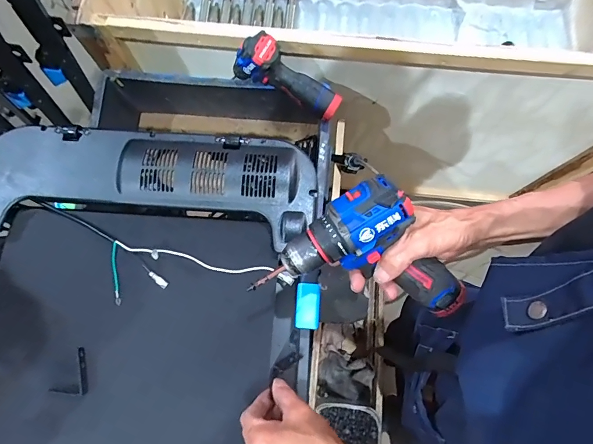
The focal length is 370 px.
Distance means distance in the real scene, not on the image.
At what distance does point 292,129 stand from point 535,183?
85.3 centimetres

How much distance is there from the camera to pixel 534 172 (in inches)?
45.20

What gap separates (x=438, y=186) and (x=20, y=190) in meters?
1.238

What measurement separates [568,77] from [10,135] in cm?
97.6

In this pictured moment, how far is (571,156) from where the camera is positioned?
1.043 meters

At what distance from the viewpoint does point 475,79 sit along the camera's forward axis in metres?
0.762

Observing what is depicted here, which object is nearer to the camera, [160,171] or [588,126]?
[160,171]

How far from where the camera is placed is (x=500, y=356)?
1.043ft

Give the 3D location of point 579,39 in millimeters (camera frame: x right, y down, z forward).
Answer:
(878, -568, 1152)

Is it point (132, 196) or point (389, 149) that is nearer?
point (132, 196)

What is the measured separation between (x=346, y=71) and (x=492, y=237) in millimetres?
506

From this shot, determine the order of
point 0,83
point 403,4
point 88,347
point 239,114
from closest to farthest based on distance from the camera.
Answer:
point 88,347 < point 0,83 < point 239,114 < point 403,4

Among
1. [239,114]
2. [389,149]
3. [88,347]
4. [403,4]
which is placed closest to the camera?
[88,347]

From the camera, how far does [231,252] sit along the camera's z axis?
51.7 centimetres

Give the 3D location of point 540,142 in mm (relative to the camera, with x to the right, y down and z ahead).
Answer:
(640, -210, 973)

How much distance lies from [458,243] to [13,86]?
0.746 m

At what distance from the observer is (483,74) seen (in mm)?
742

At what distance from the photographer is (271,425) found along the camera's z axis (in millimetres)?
393

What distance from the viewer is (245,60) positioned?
647 millimetres

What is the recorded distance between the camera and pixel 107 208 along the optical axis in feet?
1.756

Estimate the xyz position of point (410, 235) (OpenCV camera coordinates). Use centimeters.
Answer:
(11.6, 1.3, 37.9)

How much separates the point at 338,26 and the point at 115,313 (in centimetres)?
113.1

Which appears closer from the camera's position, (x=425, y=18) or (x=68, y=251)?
(x=68, y=251)
